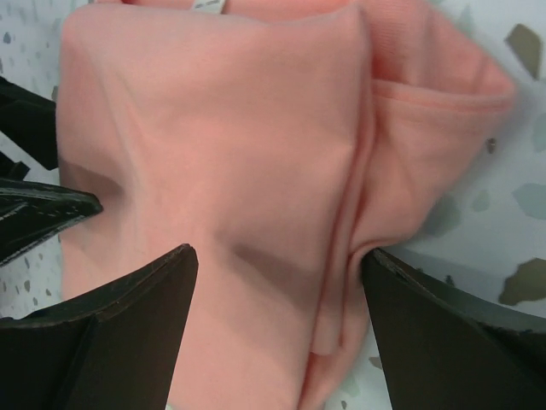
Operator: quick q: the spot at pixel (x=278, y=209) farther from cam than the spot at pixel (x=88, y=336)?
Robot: Yes.
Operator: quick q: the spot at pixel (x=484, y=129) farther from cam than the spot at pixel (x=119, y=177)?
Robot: No.
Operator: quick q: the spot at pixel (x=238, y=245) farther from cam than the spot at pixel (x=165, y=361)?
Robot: Yes.
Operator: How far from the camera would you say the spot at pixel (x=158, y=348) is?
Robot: The spot at pixel (x=158, y=348) sits about 103 millimetres away.
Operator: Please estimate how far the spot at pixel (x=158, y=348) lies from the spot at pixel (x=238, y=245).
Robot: It comes to 64 millimetres.
